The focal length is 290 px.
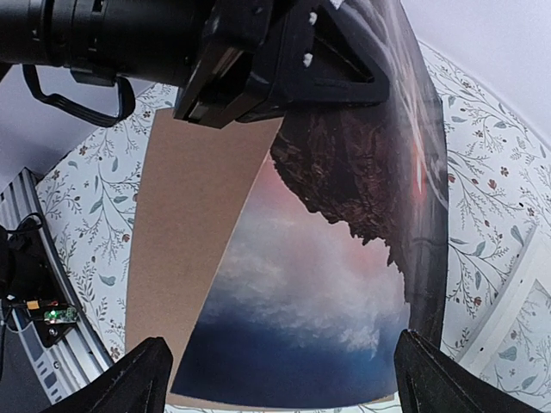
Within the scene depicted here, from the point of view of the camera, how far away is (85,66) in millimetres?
82

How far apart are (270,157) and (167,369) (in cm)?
9.2

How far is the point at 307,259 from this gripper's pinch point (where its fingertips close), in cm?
4.4

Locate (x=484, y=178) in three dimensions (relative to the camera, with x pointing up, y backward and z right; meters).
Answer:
(0.037, -0.344, 0.294)

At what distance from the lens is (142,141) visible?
395 millimetres

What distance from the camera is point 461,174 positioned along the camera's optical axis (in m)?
0.349

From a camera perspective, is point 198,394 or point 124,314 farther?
point 124,314

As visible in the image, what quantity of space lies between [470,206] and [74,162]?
0.589m

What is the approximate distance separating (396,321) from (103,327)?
324 millimetres

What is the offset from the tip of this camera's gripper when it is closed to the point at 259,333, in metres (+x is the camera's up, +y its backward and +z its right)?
(-0.001, -0.021, -0.009)

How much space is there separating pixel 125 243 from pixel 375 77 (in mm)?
335

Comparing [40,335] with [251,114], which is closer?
[251,114]

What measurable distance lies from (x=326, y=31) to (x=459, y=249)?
31.0 centimetres

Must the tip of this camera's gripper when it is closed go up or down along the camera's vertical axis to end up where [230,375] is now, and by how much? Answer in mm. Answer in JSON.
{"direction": "down", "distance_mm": 20}

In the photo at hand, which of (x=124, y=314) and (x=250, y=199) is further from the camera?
(x=124, y=314)

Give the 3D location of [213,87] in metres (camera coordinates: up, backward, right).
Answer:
(0.044, -0.103, -0.024)

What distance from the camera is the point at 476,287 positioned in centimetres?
29.0

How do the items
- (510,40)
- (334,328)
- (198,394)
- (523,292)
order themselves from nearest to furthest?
(198,394) < (334,328) < (523,292) < (510,40)

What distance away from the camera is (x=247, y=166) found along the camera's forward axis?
36.5 cm

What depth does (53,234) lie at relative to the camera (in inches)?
13.59

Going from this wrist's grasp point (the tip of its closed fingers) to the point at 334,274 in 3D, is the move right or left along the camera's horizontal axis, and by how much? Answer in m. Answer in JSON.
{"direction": "right", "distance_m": 0.026}

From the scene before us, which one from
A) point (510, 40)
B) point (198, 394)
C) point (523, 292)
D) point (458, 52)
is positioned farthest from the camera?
point (458, 52)

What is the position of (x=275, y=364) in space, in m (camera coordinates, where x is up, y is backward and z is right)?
(-0.072, -0.119, 0.000)

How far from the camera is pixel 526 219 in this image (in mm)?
316

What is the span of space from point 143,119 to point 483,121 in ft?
1.784

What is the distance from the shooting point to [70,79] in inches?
13.44

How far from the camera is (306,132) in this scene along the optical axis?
12.1cm
